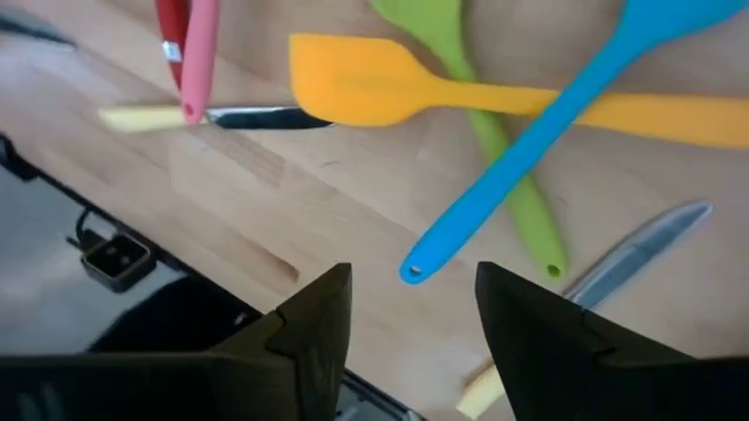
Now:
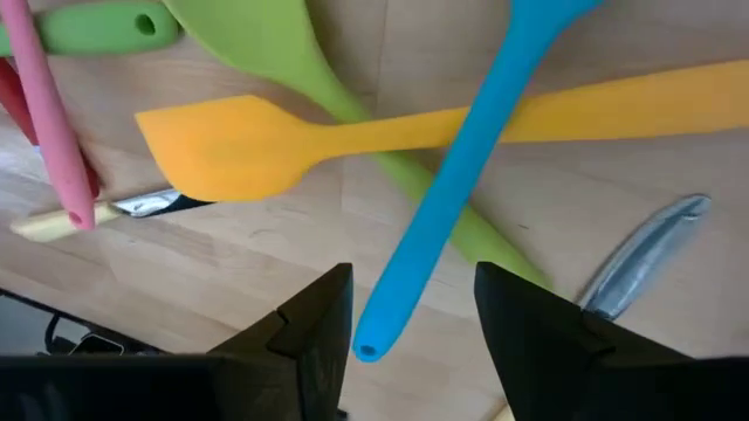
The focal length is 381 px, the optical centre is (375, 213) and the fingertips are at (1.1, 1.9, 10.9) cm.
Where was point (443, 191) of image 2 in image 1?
[514, 156]
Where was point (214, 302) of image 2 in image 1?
[258, 222]
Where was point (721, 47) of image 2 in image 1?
out of view
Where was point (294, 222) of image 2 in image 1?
[368, 161]
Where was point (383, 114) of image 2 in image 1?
[487, 80]
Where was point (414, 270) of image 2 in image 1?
[466, 221]
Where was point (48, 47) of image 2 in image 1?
out of view
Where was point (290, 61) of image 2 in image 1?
[435, 22]
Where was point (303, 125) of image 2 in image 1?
[427, 75]
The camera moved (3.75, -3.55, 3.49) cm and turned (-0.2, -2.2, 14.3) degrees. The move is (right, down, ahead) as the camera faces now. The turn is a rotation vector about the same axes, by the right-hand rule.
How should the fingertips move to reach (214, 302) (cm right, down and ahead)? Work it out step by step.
Match in image 1: (258, 222)
Lens distortion: small
Without the rotation = (258, 222) rotated by (0.2, 2.2, -14.3) degrees = (279, 247)
Shift in x = 279 - 214 = 65 px
Pixels from centre = 279 - 375 = -96 px
Depth = (focal length * move right - pixels from centre * move ahead) / shift = (381 * 3.75 - (-96) * 3.49) / 65 = (1428.75 - (-335.04)) / 65 = 1763.79 / 65 = 27.1 cm
Right of the camera = (x - centre x) * depth / focal length = (214 - 375) * 27.1 / 381 = -11.5 cm
Down from the camera = (y - centre y) * depth / focal length = (302 - 213) * 27.1 / 381 = 6.3 cm
From the fingertips = (right, down, depth) - fingertips = (-11.5, 6.3, 27.1) - (1.1, 1.9, 10.9) = (-12.6, 4.4, 16.2) cm
If I closed now, would that point be between the fingertips? no
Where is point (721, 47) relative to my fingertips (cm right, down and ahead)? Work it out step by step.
Match in image 1: out of view, so can't triangulate
Depth by eye: about 9.6 cm
Right of the camera = (x - centre x) * depth / focal length = (721 - 375) * 9.6 / 381 = 8.7 cm
Down from the camera = (y - centre y) * depth / focal length = (47 - 213) * 9.6 / 381 = -4.2 cm
From the fingertips = (right, down, depth) - fingertips = (8.7, -4.2, 9.6) - (1.1, 1.9, 10.9) = (7.6, -6.1, -1.3) cm
If I closed now, would that point be between the fingertips? no
